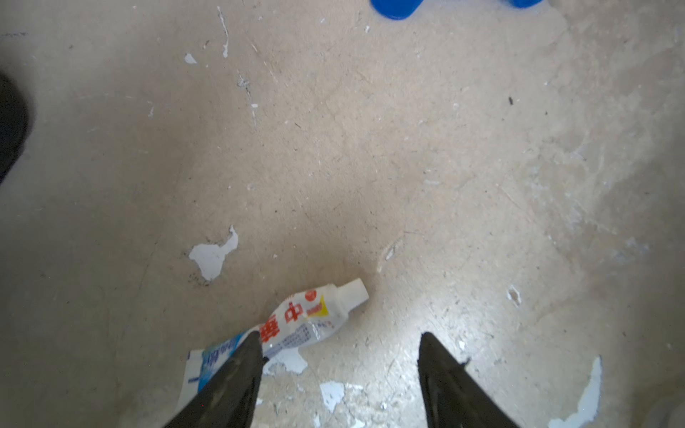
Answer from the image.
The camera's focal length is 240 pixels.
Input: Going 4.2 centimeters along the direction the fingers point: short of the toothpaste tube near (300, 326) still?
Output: nope
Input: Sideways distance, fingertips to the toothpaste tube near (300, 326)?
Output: left by 2.1 centimeters
